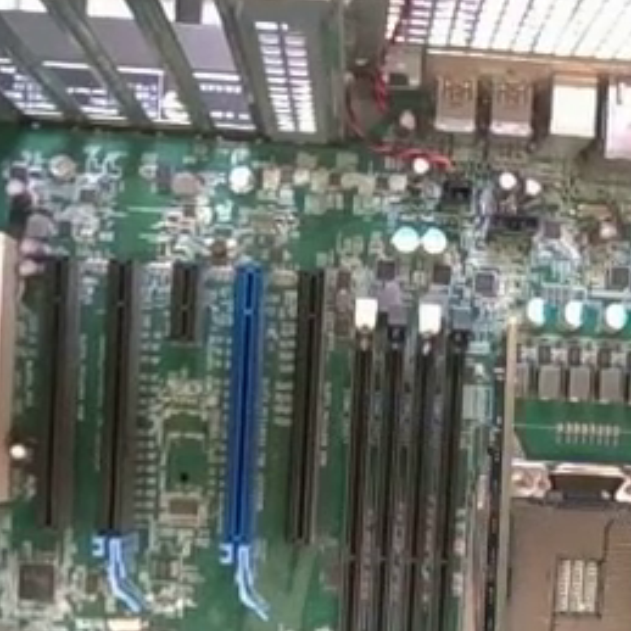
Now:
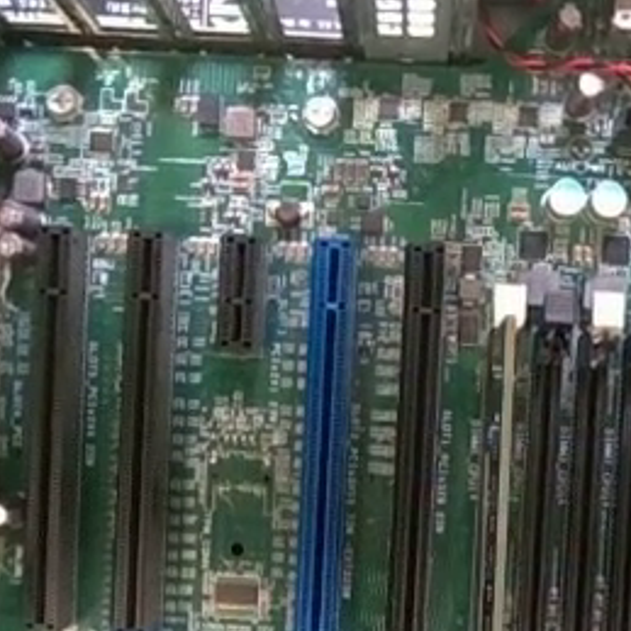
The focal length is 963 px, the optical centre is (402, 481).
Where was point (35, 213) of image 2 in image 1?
[42, 245]
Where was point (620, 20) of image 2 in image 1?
[439, 124]
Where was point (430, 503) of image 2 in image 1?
[315, 445]
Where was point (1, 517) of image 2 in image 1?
[20, 454]
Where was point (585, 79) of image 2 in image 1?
[418, 162]
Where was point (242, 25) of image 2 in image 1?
[185, 117]
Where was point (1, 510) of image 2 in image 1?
[21, 449]
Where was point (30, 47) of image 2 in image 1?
[36, 128]
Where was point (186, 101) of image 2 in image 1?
[147, 168]
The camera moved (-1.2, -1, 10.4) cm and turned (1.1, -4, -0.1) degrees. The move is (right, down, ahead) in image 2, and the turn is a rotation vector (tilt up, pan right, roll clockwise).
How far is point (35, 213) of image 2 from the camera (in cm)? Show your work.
Same point in image 1: (42, 245)
Lens distortion: small
Corrected for the turn = (42, 245) rotated by (-1.1, 4, 0.1) degrees = (119, 269)
Parallax in x = 119 - 35 = 84 px
Pixels from centre = 119 - 402 = -283 px
Depth = (focal length * move right - pixels from centre * move ahead) / parallax = (963 * (-1.2) - (-283) * 10.4) / 84 = (-1155.6 - (-2943.2)) / 84 = 1787.6 / 84 = 21.3 cm
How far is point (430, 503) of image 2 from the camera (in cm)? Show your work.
Same point in image 1: (315, 445)
Lens distortion: small
Corrected for the turn = (315, 445) rotated by (-1.1, 4, 0.1) degrees = (383, 464)
Parallax in x = 383 - 430 = -47 px
Pixels from centre = 383 - 402 = -19 px
Depth = (focal length * move right - pixels from centre * move ahead) / parallax = (963 * (-1.2) - (-19) * 10.4) / (-47) = (-1155.6 - (-197.6)) / (-47) = -958 / (-47) = 20.4 cm
